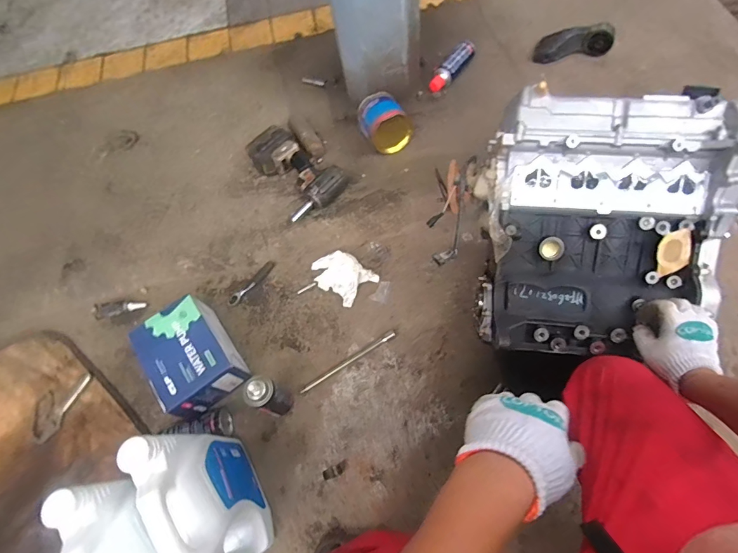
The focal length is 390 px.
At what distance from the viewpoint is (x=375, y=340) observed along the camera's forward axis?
0.920 m

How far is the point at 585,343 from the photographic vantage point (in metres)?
0.669

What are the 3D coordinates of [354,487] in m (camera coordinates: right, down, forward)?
(-0.029, 0.430, 0.792)

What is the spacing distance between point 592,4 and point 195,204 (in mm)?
1356

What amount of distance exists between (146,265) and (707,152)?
1.199m

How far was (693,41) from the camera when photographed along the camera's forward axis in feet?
3.823

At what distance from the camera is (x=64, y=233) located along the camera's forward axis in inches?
42.99

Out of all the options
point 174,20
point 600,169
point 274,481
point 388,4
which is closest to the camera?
point 600,169

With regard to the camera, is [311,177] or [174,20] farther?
[174,20]

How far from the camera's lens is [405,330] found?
36.38 inches

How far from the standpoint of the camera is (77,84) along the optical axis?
139.0 centimetres

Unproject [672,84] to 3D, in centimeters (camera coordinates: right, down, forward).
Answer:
(89.8, -56.7, 115.3)

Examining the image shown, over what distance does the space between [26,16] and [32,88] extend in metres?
0.471

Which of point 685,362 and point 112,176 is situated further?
point 112,176

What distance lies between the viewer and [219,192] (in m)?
1.102

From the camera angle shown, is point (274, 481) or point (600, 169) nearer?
point (600, 169)

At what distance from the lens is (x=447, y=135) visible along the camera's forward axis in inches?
44.25

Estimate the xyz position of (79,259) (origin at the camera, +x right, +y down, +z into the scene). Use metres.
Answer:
(-0.761, -0.045, 1.057)

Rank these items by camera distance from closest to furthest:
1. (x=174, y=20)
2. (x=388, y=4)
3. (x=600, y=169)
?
(x=600, y=169) < (x=388, y=4) < (x=174, y=20)

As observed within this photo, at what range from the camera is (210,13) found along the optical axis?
1.510 m

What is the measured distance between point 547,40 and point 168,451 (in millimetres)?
1449

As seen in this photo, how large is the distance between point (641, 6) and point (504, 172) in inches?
40.66

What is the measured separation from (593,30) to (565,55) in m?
0.101
